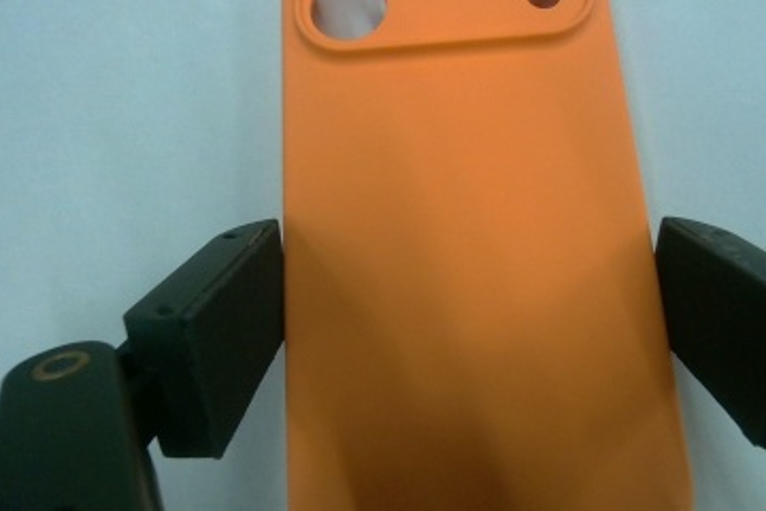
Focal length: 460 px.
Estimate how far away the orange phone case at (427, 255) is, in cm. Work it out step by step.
True size ≈ 6.6 cm
Opposite edges: (288, 257), (652, 253)
Apparent size = √((652 − 288)² + (257 − 253)²) = 364 px
Depth = focal length × true size / apparent size = 460 × 6.6 / 364 = 8.3 cm
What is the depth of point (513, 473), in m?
0.078
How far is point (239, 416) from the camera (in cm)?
7.3
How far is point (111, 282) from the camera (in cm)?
10.3
